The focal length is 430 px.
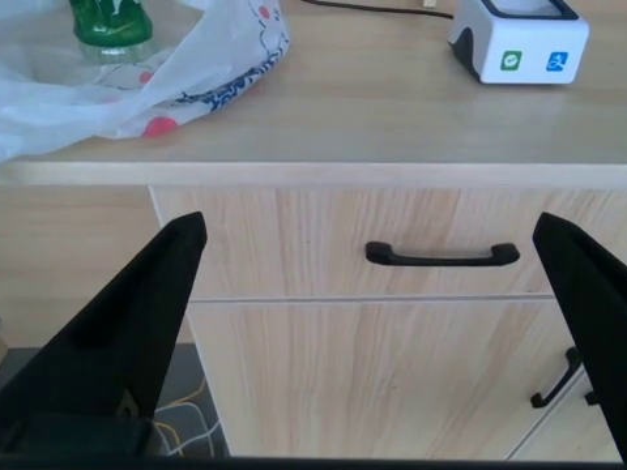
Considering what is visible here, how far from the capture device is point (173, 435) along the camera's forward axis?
3.571ft

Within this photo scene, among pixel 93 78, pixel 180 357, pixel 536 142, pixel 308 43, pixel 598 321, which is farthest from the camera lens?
pixel 180 357

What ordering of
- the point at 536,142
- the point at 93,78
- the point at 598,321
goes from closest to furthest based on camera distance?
the point at 598,321 < the point at 536,142 < the point at 93,78

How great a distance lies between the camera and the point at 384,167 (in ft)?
0.994

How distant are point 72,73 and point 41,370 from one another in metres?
0.402

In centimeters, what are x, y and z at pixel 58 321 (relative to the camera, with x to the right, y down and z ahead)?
(-67.6, 23.2, 118.8)

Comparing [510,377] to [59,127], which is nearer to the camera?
[59,127]

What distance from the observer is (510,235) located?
35.3 centimetres

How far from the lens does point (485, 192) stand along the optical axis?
323 mm

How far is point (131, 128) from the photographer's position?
0.994 ft

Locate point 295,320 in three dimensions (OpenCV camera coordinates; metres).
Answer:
(-0.016, 0.084, 0.424)

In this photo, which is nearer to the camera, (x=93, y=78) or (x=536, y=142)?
(x=536, y=142)

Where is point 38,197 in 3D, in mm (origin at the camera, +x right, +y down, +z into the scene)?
(-556, -75, 913)

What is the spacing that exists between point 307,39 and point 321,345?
33.7cm

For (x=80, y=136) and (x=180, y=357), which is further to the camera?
(x=180, y=357)

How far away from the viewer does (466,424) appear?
0.589 meters

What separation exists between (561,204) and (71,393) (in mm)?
355

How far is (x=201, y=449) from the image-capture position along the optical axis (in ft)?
3.504

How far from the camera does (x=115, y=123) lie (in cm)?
29.7

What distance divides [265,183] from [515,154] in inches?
7.29

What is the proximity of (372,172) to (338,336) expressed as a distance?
0.204m

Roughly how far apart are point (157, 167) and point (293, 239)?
0.114 metres

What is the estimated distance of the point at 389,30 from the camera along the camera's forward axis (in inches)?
20.11
